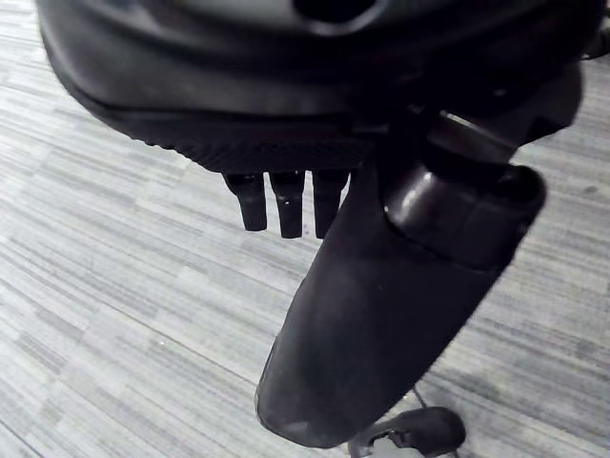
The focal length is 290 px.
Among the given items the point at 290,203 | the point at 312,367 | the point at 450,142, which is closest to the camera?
the point at 450,142

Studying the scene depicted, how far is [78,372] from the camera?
66.6 centimetres

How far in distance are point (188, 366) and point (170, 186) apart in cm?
48.6

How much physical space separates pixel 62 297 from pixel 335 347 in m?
0.949

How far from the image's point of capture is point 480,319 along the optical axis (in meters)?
0.557

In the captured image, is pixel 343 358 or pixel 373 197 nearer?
pixel 373 197

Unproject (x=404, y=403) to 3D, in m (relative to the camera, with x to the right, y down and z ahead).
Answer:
(0.157, 0.297, 0.528)

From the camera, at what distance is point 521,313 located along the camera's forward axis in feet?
1.806

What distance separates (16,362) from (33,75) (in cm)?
112.6

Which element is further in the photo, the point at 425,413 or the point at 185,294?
the point at 185,294

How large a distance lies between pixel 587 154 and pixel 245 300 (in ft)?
2.721

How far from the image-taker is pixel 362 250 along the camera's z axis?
0.064m

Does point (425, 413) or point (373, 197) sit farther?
point (425, 413)

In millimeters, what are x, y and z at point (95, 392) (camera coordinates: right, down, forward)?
(-498, 341, 643)

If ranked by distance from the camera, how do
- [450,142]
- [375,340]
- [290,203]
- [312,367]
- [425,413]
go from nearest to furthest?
[450,142], [375,340], [312,367], [290,203], [425,413]

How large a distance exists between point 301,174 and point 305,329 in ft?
0.231

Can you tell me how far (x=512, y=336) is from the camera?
0.540 metres

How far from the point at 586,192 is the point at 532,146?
14.6 centimetres

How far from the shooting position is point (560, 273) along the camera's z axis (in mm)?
564

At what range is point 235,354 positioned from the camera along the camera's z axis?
0.620m

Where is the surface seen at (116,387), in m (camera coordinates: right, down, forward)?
(-0.448, 0.327, 0.640)

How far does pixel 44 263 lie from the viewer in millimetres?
797

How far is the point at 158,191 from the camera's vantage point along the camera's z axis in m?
0.819
